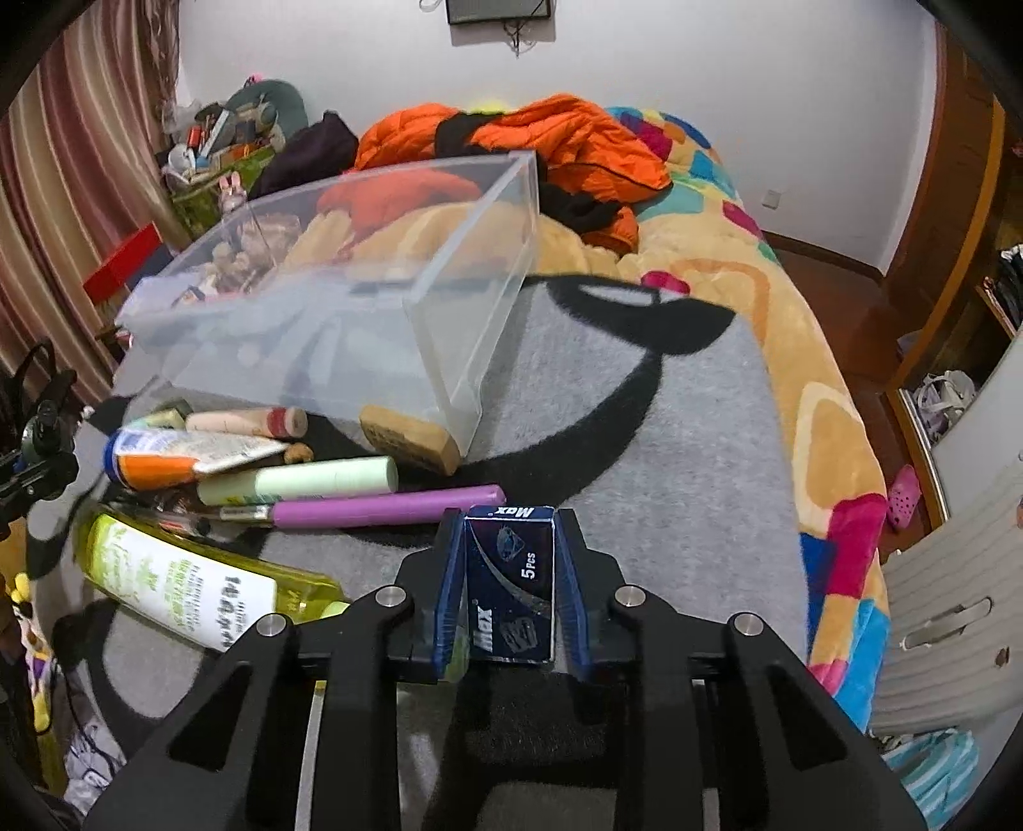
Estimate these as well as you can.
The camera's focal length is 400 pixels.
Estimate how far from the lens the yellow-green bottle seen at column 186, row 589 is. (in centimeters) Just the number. 10.0
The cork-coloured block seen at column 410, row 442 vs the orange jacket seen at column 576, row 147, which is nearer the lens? cork-coloured block
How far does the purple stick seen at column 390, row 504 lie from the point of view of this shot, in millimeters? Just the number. 142
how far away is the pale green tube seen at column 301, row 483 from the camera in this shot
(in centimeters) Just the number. 14.8
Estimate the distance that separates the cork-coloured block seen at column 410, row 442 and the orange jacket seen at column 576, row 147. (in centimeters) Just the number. 67.5
